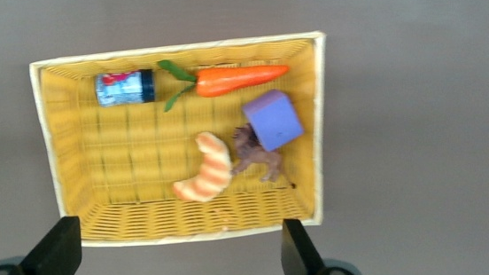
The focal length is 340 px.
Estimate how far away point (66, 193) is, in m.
0.499
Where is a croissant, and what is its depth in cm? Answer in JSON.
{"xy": [202, 188], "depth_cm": 52.6}
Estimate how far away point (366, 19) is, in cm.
52.2
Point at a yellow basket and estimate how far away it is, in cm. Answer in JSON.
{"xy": [118, 158], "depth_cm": 54.1}
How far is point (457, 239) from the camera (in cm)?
61.9
